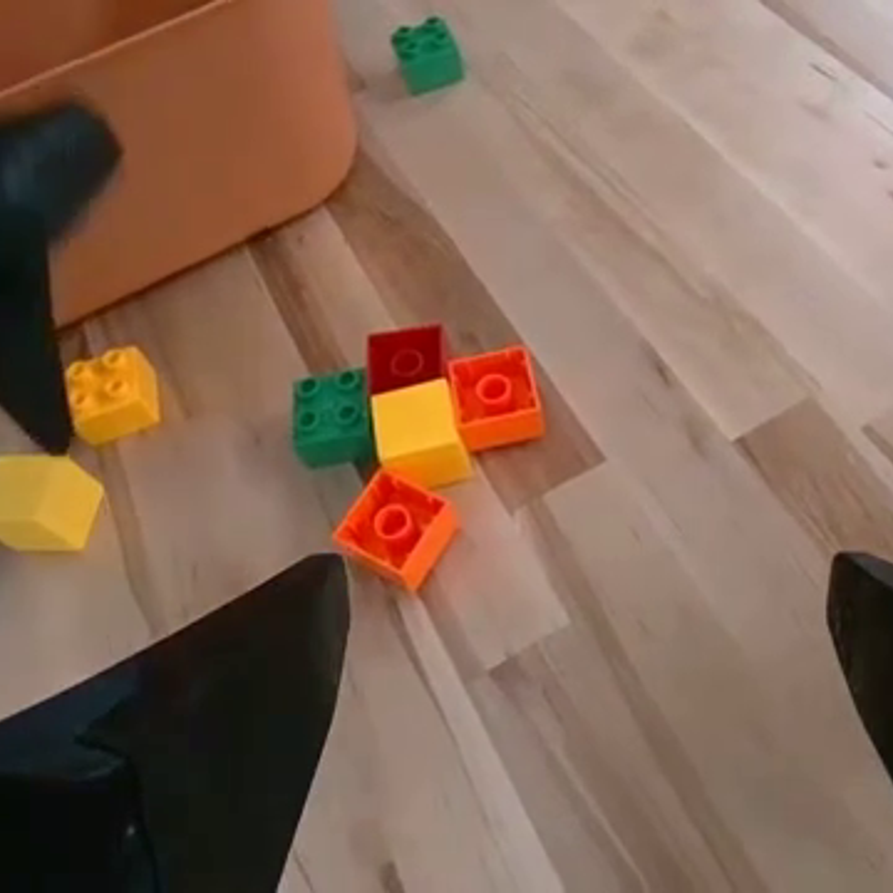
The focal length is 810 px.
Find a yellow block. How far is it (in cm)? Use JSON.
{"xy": [35, 507], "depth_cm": 30.2}
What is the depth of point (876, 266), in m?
0.34
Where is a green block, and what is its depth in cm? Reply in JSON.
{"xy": [333, 432], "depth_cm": 31.5}
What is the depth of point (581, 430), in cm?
32.2
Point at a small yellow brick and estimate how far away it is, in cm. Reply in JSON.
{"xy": [112, 383], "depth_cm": 33.8}
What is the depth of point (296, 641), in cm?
8.7
